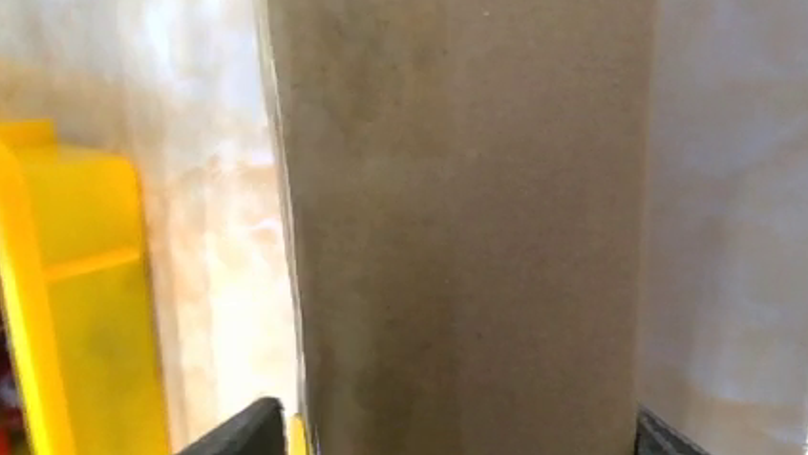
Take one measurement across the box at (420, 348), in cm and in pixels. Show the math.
Actual size ~ 4.9 cm
Edge pixels: (302, 348), (635, 348)
Size in the image = 635 - 302 = 333 px
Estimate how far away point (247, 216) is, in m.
0.274
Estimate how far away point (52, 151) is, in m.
0.312
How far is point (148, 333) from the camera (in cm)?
33.5
